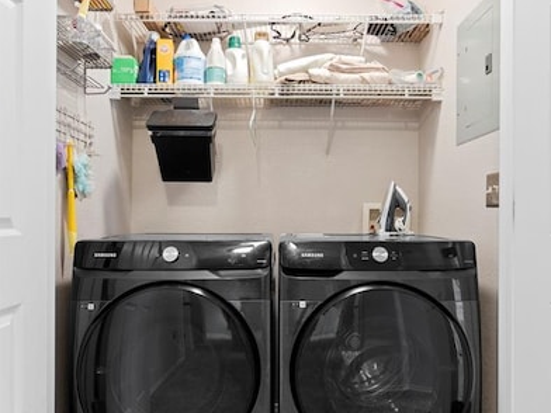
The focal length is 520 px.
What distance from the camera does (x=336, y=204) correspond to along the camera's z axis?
8.36 feet

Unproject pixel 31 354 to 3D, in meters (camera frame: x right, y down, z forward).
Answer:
(-0.59, 0.36, 1.23)

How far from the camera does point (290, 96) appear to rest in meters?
2.23

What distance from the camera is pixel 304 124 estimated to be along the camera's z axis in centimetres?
255

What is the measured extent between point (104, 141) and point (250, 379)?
116 cm

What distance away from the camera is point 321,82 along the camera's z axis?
2.21 m

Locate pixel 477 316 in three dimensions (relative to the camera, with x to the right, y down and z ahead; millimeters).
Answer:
(633, 347, 1599)

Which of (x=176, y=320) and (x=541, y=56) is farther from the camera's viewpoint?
(x=176, y=320)

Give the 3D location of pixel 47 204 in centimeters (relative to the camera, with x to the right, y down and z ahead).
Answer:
(-58, 0, 131)

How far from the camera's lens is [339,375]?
5.21 feet

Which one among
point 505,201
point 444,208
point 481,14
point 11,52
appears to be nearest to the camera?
point 11,52

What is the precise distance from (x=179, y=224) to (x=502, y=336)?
1561mm

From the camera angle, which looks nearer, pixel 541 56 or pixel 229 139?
pixel 541 56

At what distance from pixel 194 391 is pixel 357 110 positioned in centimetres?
156

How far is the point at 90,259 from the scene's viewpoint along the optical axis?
1.60 meters

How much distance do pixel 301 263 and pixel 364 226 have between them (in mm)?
976

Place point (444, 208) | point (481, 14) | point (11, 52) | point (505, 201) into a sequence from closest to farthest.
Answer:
1. point (11, 52)
2. point (505, 201)
3. point (481, 14)
4. point (444, 208)

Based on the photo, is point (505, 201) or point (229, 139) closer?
point (505, 201)

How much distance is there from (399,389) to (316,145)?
4.33 feet

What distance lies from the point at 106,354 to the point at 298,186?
1290mm

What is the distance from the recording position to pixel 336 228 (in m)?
2.54

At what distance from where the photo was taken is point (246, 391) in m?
1.59

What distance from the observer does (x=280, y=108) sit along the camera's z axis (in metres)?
2.54
